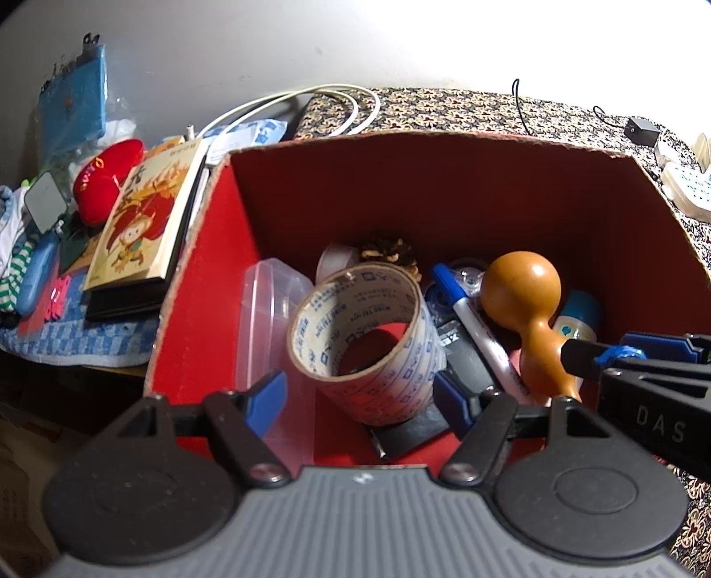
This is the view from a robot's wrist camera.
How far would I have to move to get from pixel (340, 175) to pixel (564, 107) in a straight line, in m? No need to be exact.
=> 0.51 metres
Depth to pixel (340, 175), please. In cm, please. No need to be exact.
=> 20 centimetres
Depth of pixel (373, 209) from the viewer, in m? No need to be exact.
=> 0.22 metres
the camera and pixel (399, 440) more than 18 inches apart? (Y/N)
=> N
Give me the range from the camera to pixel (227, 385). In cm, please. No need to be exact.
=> 17 centimetres
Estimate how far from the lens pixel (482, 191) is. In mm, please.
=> 208 millimetres
